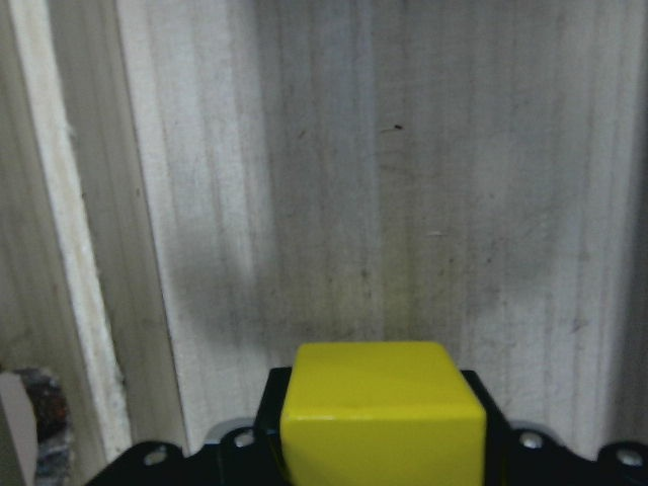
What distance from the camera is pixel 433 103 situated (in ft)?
0.482

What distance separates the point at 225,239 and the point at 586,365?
0.136 m

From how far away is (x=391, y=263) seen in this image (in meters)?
0.159

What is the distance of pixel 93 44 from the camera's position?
128 mm

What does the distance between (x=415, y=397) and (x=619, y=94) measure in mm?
114

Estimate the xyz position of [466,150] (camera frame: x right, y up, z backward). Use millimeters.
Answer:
(45, 30, -150)

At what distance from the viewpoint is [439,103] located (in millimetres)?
147

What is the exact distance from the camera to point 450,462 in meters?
0.117

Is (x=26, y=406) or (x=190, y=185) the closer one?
(x=26, y=406)

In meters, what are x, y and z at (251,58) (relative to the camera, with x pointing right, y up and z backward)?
(-0.023, 0.057, -0.144)

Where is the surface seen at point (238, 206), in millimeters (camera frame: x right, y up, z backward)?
(-29, 13, -154)

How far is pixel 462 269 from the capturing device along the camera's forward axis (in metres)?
0.160

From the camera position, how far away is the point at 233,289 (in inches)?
6.35

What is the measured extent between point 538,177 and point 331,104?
0.232ft

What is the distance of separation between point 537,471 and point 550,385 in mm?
83

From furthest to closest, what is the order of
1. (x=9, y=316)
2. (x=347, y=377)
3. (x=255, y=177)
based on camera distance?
(x=255, y=177) → (x=347, y=377) → (x=9, y=316)

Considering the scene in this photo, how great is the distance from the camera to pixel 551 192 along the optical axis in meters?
0.154

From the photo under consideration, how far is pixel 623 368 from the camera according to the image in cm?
16.9

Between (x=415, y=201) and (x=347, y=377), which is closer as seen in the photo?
(x=347, y=377)

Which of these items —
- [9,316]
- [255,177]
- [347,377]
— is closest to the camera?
[9,316]

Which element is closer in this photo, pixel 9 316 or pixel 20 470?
pixel 9 316

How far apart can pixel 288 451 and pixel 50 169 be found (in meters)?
0.093

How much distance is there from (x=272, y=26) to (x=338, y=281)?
83 millimetres
